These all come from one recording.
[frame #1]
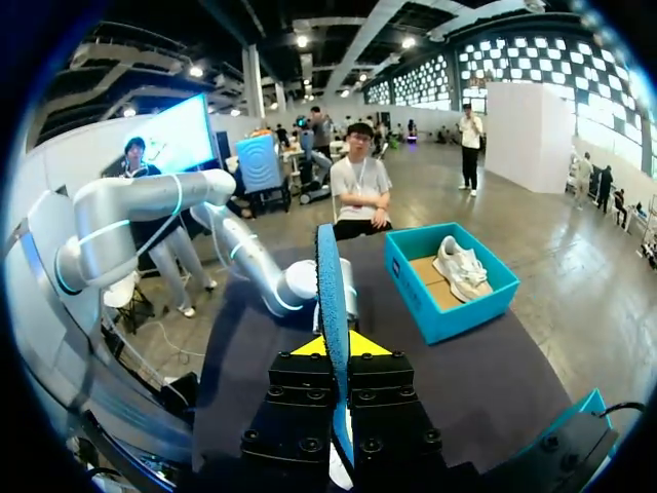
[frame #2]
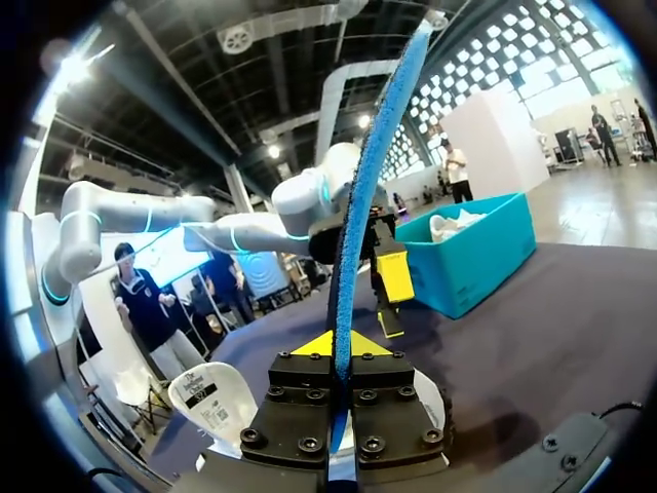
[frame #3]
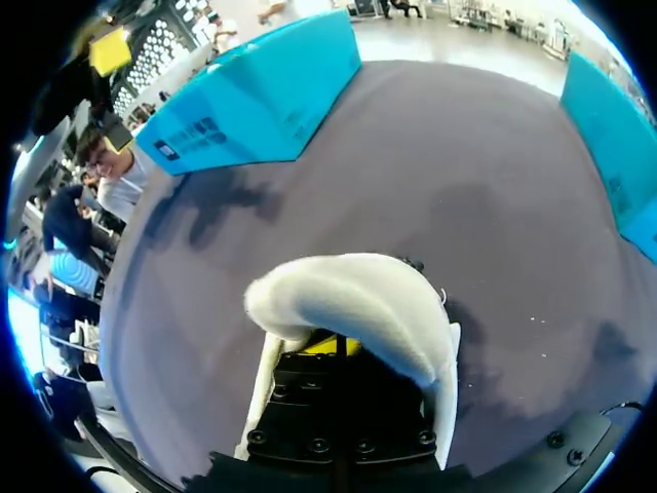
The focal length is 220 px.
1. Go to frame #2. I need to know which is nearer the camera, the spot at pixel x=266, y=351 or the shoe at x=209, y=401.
the shoe at x=209, y=401
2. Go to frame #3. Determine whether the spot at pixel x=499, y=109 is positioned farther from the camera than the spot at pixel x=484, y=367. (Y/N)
Y
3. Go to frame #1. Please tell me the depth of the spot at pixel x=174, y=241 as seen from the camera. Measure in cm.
142 centimeters
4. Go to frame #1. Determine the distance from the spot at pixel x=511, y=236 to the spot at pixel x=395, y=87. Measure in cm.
683 centimeters
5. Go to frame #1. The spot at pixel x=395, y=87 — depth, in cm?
594 centimeters
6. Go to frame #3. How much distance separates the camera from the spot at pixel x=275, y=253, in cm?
19 centimeters
